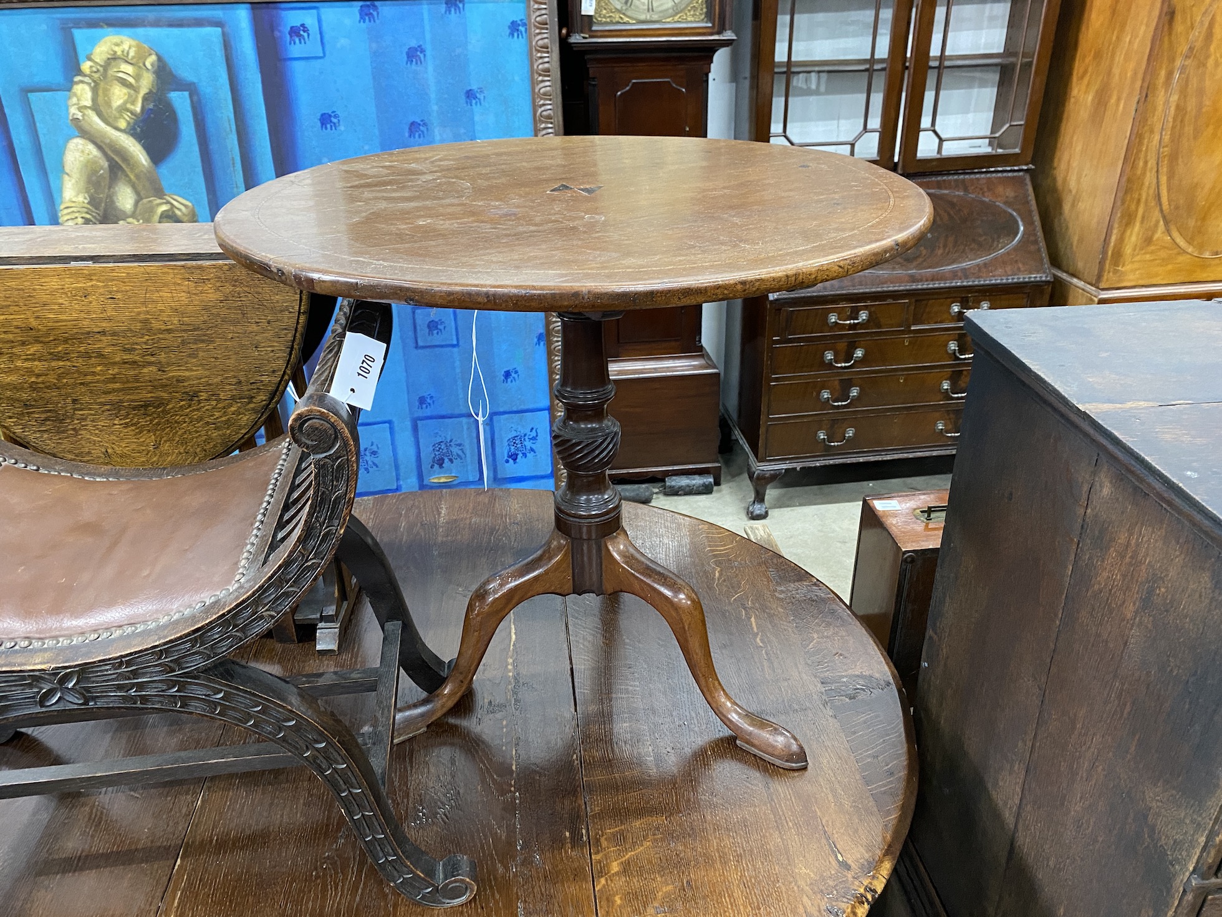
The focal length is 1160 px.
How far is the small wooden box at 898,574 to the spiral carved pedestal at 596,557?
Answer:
Straight line: 1.7 ft.
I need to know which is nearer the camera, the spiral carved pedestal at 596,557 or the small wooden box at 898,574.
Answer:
The spiral carved pedestal is nearer.
